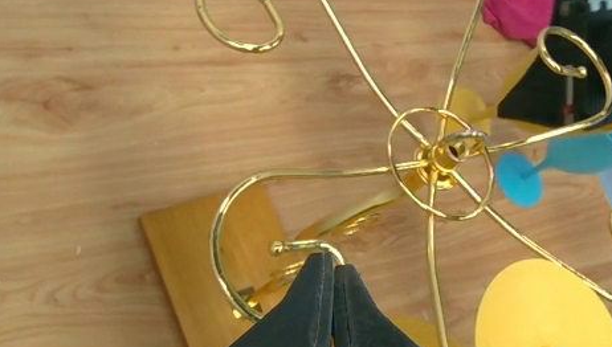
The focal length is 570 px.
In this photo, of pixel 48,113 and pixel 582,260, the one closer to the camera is pixel 48,113.
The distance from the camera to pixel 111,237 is 50 centimetres.
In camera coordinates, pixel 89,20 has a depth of 58 centimetres.
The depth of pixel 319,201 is 60 centimetres.
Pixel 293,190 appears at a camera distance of 59 centimetres.
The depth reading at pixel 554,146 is 64 centimetres.
